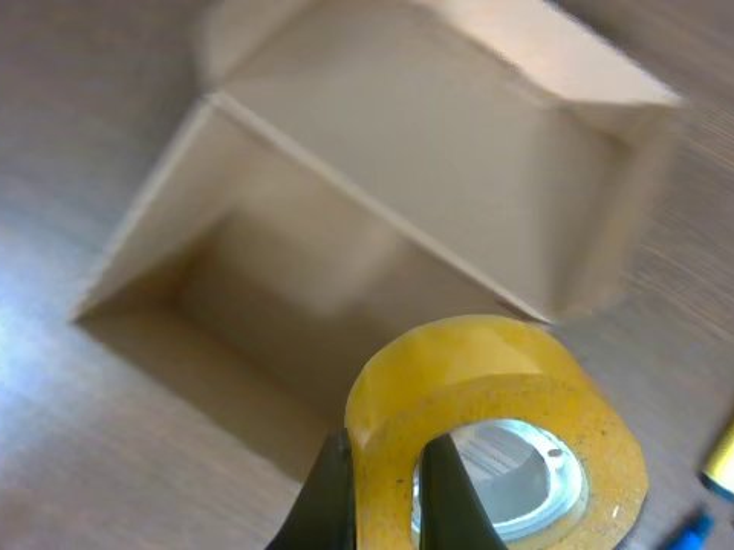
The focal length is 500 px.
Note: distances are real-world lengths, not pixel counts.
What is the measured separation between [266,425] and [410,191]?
0.510 ft

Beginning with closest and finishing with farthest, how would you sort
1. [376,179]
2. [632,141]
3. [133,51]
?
[376,179] → [632,141] → [133,51]

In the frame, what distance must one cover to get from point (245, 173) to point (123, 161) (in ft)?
0.29

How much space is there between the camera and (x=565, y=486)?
94 mm

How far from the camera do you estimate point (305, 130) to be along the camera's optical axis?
240 mm

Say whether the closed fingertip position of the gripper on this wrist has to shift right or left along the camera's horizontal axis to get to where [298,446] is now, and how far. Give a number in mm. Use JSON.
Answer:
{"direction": "left", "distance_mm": 43}

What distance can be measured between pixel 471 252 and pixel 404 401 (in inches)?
6.47

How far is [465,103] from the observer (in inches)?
10.49

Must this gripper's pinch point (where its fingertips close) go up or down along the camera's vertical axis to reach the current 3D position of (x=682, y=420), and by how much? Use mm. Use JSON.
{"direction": "down", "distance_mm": 64}

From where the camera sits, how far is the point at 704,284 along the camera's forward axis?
1.033 feet

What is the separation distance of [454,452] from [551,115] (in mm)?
250

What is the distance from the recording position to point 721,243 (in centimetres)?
31.3

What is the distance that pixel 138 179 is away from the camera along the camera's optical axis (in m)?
0.34

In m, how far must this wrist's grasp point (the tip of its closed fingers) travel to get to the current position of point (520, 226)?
0.18

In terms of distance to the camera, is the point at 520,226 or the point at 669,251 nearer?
the point at 520,226

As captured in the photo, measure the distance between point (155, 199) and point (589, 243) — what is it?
0.720 ft

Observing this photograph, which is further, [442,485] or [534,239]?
[534,239]

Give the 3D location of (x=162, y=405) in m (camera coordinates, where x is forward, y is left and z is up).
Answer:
(0.351, 0.141, -0.091)

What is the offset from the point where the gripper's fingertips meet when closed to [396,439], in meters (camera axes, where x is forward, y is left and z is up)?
(-0.015, 0.000, 0.008)

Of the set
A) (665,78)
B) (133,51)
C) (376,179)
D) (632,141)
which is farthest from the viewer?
(133,51)

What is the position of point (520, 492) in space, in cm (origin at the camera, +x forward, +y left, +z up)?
(10.4, -3.3, -4.7)

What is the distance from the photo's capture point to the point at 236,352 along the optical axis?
1.128ft

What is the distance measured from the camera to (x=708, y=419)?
31.9 cm

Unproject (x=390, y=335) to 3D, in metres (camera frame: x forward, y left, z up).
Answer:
(0.335, -0.016, -0.041)

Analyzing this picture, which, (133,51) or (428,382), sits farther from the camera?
(133,51)

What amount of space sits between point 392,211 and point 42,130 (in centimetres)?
26.8

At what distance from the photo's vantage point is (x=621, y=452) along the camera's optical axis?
0.281ft
